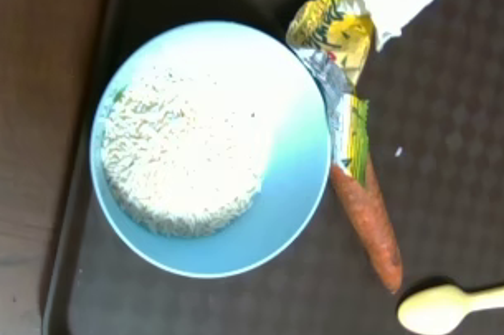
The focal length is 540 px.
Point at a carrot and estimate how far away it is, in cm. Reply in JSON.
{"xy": [382, 248], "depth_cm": 31.8}
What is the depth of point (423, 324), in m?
0.348
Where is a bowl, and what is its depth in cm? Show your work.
Position in the image: (225, 45)
Opposite edges: (209, 22), (209, 278)
Apparent size = 278 - 22 = 256 px
True size ≈ 12.1 cm
Depth = focal length × true size / apparent size = 540 × 12.1 / 256 = 25.5 cm
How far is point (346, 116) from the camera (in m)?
0.247
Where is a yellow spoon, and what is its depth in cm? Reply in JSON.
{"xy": [433, 309], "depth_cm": 34.8}
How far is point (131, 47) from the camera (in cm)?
27.9
